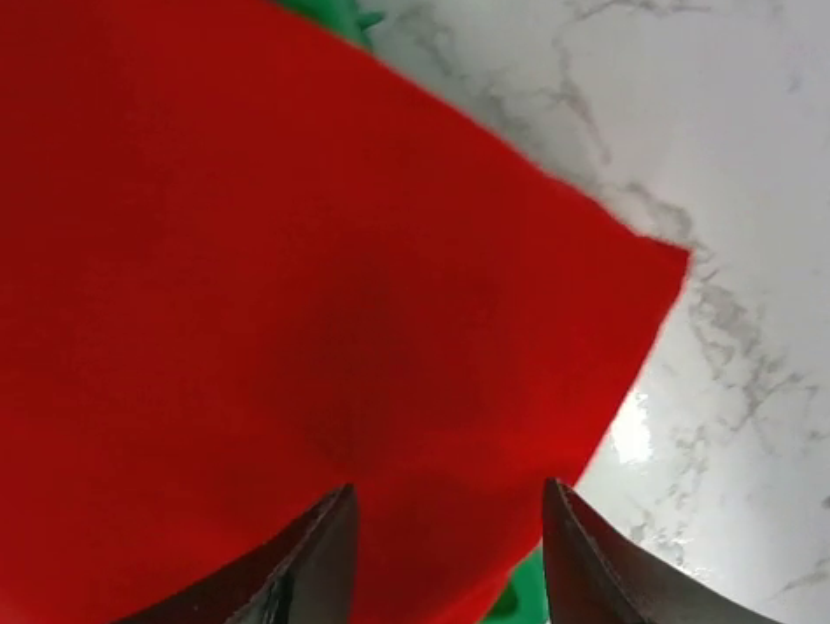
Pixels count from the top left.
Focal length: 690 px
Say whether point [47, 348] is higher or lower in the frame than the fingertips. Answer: higher
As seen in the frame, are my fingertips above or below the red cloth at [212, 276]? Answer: below
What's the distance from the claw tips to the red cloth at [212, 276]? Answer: 0.071 metres
